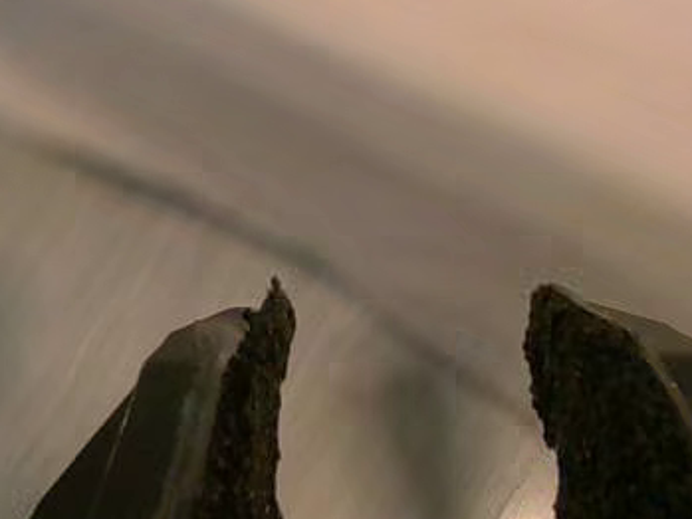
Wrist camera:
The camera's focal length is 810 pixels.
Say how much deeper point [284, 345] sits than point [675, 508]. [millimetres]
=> 39
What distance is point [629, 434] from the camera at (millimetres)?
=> 77
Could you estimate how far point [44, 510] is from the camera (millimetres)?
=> 70
